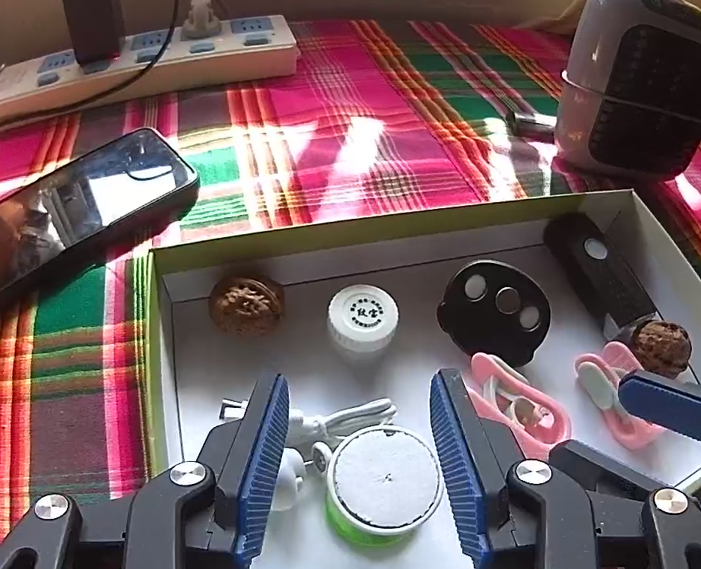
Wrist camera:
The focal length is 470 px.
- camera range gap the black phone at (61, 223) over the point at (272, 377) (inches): 3.5
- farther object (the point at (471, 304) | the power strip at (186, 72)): power strip at (186, 72)
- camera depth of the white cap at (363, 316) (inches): 7.0
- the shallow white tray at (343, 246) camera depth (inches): 7.7
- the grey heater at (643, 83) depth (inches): 8.8
